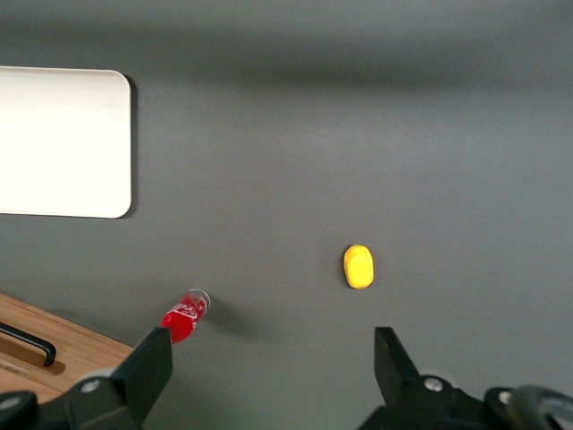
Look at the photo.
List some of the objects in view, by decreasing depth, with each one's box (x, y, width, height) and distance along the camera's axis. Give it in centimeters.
1. white rectangular tray: [0, 66, 132, 153], 63.3 cm
2. yellow computer mouse: [344, 245, 30, 44], 60.7 cm
3. wooden drawer box: [0, 294, 132, 108], 60.4 cm
4. red soda bottle: [160, 289, 50, 55], 54.2 cm

